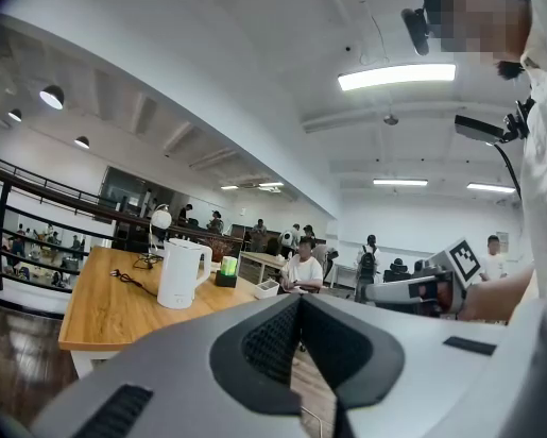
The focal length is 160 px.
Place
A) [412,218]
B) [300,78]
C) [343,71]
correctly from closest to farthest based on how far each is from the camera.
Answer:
[343,71] → [300,78] → [412,218]

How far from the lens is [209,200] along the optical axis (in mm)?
6802

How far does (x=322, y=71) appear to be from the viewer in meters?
1.840

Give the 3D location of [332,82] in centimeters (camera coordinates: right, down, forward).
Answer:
(88.0, -218.5, 196.3)

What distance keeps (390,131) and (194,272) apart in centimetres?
359.2

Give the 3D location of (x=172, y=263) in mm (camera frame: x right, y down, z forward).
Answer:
(-384, 165, 557)

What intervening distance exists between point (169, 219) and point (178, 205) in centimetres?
583.7

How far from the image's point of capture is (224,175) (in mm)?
6632

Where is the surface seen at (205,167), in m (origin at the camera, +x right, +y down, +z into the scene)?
(-2.828, -2.101, 6.296)

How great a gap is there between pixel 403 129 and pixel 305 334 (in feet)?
11.724

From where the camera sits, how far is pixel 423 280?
15.5 centimetres

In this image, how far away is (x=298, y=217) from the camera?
570.2 cm

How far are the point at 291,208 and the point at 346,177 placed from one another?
7.753ft

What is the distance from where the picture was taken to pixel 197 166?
612.0 cm

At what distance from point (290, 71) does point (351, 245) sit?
4.550 metres

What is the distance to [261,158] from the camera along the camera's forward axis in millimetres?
2304

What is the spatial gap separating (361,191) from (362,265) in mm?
2936

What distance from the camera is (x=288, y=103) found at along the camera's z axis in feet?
8.562

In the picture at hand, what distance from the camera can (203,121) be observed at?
1.601 meters

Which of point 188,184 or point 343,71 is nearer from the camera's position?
point 343,71

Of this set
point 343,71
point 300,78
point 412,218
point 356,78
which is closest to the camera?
point 356,78

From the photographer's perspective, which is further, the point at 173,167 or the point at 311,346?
the point at 173,167

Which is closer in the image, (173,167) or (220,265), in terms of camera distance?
(220,265)
